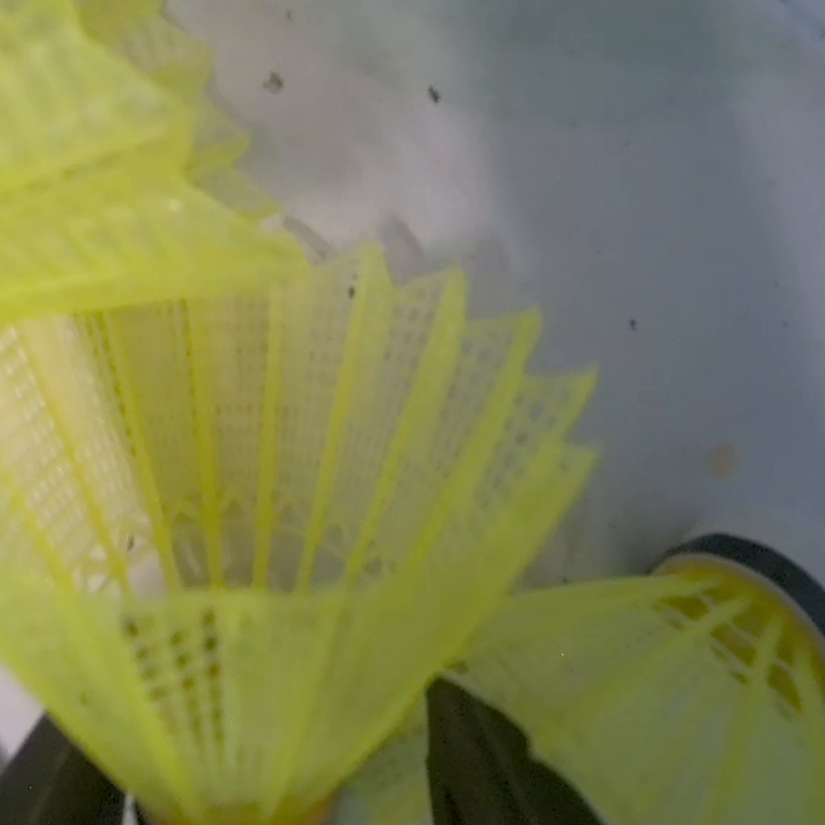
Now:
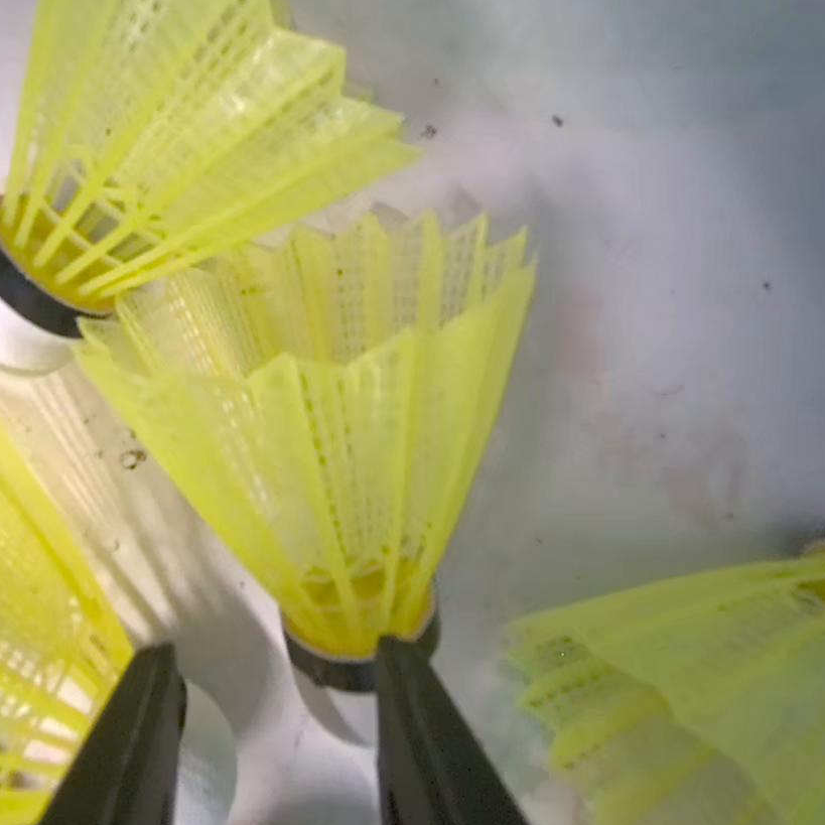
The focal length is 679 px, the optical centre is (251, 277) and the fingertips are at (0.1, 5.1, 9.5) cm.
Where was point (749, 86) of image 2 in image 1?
[639, 84]
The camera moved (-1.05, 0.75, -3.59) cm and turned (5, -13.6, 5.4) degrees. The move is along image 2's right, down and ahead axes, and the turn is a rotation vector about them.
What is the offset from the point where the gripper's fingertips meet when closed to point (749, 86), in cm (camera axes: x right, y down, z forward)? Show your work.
Match in image 1: (639, 84)
Lens distortion: small
With the camera's turn undone = (639, 84) rotated by (-5, 13.6, -5.4) degrees = (854, 68)
Shift in x = 854 − 749 = 105 px
Pixels from centre = 854 − 251 = 603 px
Depth = (focal length × move right − pixels from centre × move ahead) ÷ shift = (679 × (-1.05) − 603 × (-3.59)) ÷ 105 = (-712.95 − (-2164.77)) ÷ 105 = 1451.82 ÷ 105 = 13.8 cm
Right of the camera ≈ 10.1 cm
Down from the camera ≈ -3.7 cm
From the fingertips = (right, down, depth) − fingertips = (10.1, -3.7, 13.8) − (0.1, 5.1, 9.5) = (10.0, -8.8, 4.3) cm
If I closed now, would that point be between the fingertips? no
